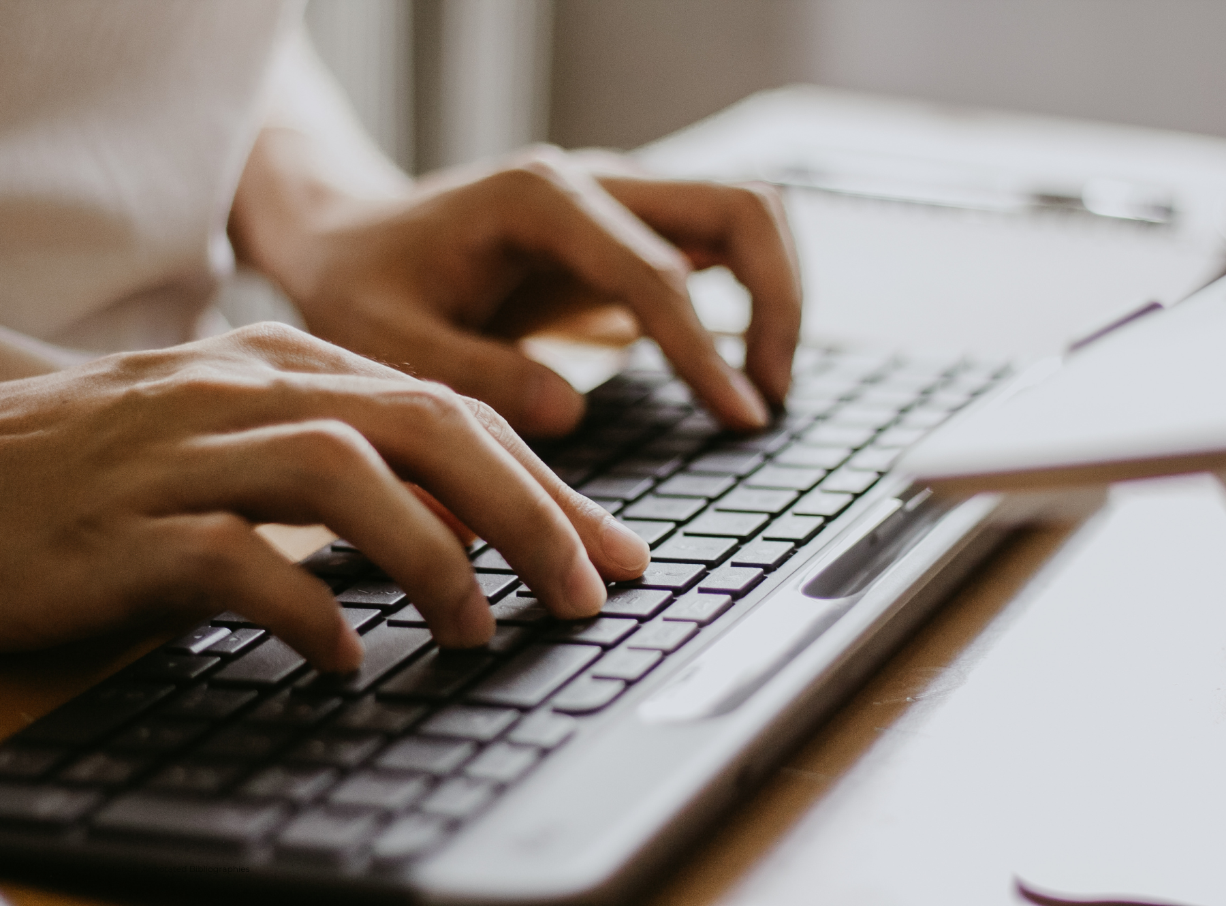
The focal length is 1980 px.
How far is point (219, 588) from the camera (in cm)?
39.0
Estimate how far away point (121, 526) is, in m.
0.40
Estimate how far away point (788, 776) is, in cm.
38.2
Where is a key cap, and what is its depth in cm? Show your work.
Pixel: (191, 820)
Endpoints: (98, 815), (280, 823)
Apparent size = sqrt((280 - 98)^2 + (823 - 815)^2) = 182 px
True size: about 3.1 cm
Distance = focal length * true size / apparent size = 1980 * 3.1 / 182 = 33.7 cm
